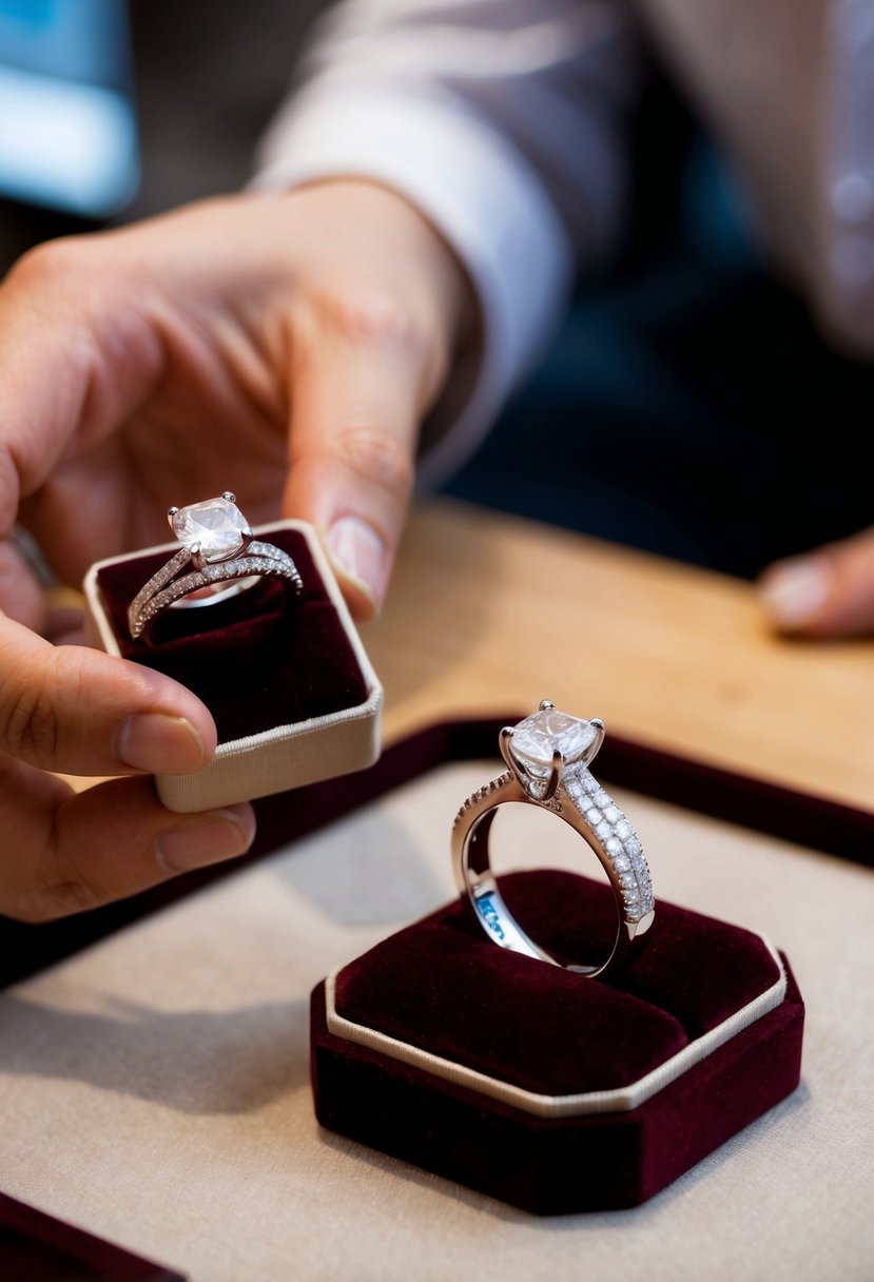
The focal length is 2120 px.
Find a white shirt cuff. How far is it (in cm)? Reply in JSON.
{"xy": [459, 209], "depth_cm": 41.2}
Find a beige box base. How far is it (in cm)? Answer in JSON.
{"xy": [278, 741], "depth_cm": 26.3}
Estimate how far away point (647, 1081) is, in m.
0.24
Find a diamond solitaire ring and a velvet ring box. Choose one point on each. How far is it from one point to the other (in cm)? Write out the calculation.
Diamond solitaire ring: at (576, 802), depth ≈ 25.6 cm
Velvet ring box: at (554, 1050), depth ≈ 24.0 cm
Difference across the image ≈ 2.7 cm
Depth difference = 25.6 - 24.0 = 1.6 cm
Straight-line distance = √(difference across the image² + depth difference²) = √(2.7² + 1.6²) = 3.1 cm
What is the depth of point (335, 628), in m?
0.28
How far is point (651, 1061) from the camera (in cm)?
23.9
